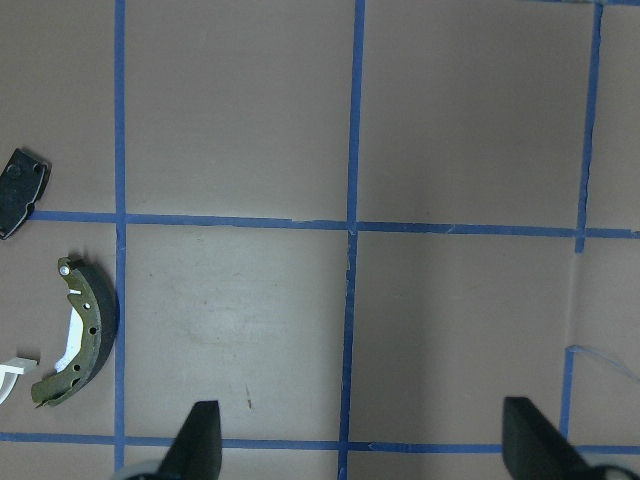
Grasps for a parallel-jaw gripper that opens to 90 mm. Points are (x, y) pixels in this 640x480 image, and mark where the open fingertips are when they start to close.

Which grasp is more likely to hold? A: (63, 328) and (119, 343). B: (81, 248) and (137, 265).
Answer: A

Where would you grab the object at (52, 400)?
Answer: [[60, 331], [121, 346]]

